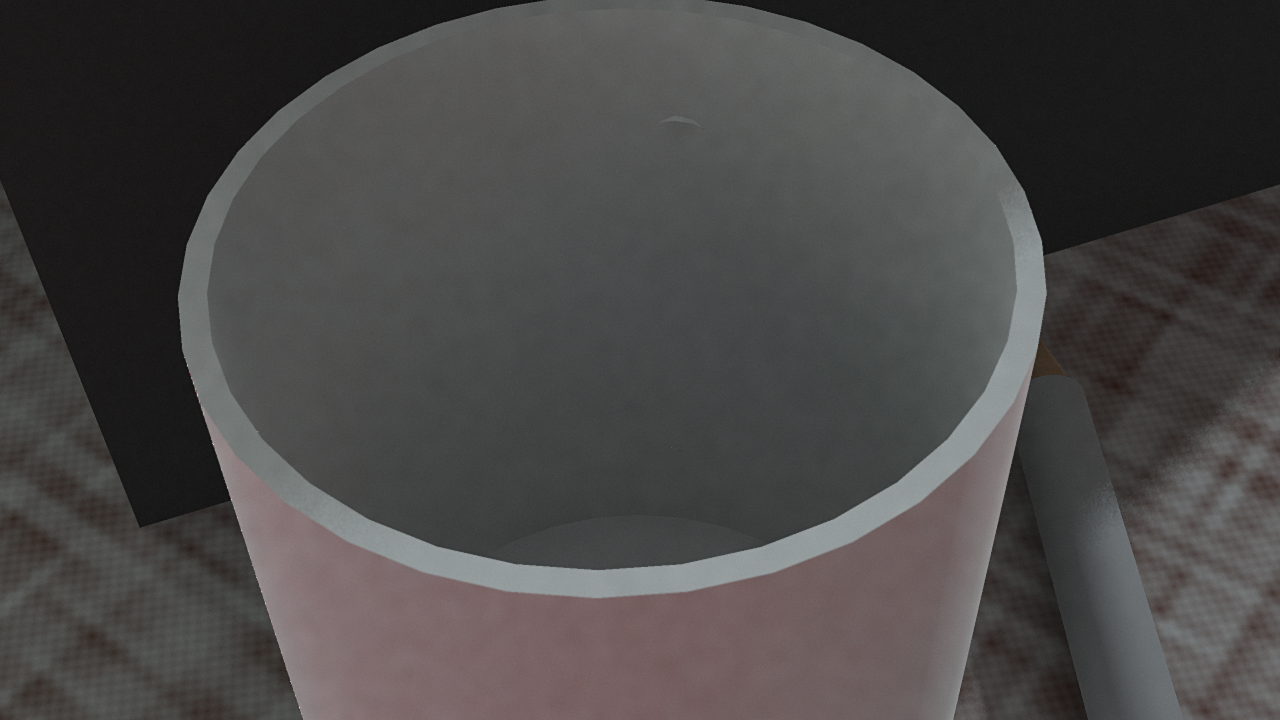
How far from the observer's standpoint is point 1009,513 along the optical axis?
0.934ft

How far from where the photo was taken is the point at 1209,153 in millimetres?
325

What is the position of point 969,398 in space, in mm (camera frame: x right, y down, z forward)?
(40, 5, 200)

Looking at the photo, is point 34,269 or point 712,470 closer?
point 712,470

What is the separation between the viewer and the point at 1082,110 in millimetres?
302

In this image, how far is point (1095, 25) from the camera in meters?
0.288

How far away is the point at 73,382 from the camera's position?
0.310m

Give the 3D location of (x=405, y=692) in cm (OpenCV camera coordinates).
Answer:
(-2.4, 3.4, 16.7)

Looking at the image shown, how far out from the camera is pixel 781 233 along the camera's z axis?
0.225m

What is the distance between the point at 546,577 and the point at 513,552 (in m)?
0.131

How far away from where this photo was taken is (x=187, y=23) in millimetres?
222

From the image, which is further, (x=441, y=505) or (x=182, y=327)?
(x=441, y=505)

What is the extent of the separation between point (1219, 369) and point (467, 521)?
144mm

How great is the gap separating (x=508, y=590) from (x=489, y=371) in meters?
0.103

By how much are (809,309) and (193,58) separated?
9.2 cm

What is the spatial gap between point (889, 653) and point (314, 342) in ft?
0.282

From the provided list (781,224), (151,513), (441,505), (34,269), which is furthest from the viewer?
(34,269)

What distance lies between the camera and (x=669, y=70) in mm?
212

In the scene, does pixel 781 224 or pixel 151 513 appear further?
pixel 151 513

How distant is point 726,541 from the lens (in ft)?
0.908

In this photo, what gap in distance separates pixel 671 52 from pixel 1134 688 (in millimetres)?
118

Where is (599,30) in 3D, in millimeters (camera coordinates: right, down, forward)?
(-5, -42, 208)

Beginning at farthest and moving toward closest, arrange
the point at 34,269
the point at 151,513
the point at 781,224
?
the point at 34,269 → the point at 151,513 → the point at 781,224
